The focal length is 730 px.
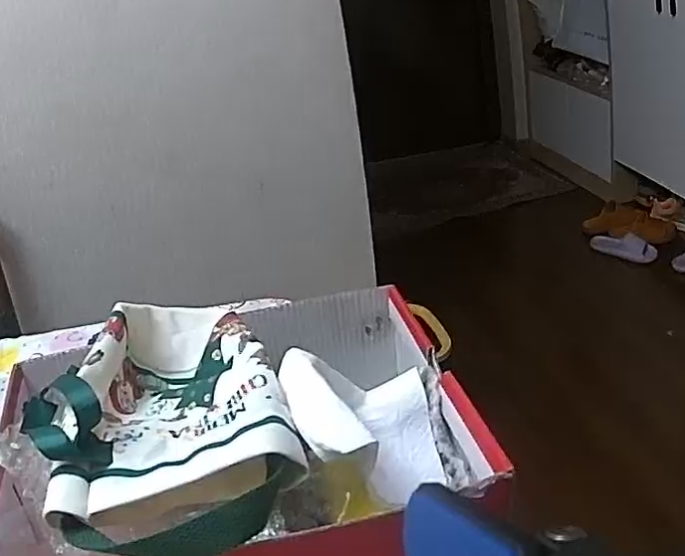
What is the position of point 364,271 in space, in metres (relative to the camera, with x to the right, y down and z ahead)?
(0.049, -0.015, 1.614)

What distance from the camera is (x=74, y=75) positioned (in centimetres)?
127.0

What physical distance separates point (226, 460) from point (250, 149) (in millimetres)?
1144

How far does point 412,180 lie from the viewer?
3.054m

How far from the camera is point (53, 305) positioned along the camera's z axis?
4.717 feet

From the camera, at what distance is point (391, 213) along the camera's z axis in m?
2.783

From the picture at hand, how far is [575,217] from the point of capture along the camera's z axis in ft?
8.740

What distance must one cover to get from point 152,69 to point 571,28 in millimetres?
2075

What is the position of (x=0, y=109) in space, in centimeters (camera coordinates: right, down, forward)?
(-62.1, -32.3, 125.0)

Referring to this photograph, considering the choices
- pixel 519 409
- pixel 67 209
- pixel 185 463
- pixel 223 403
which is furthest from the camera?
pixel 519 409

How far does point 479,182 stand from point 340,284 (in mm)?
1546

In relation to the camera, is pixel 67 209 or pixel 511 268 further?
pixel 511 268

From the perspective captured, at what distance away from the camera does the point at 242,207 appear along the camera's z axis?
58.03 inches

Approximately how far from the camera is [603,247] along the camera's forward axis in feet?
7.819

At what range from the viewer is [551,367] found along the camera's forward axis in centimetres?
188.4

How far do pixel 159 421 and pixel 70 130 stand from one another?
1051 millimetres

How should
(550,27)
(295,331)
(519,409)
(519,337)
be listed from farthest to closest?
(550,27)
(519,337)
(519,409)
(295,331)

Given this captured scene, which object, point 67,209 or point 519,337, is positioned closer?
point 67,209

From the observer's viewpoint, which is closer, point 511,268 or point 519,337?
point 519,337

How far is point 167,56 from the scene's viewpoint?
1309 millimetres

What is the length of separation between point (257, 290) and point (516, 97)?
204.9cm

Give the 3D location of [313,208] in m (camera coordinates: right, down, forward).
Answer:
(-0.058, -0.142, 1.520)

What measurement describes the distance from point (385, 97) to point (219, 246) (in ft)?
5.975
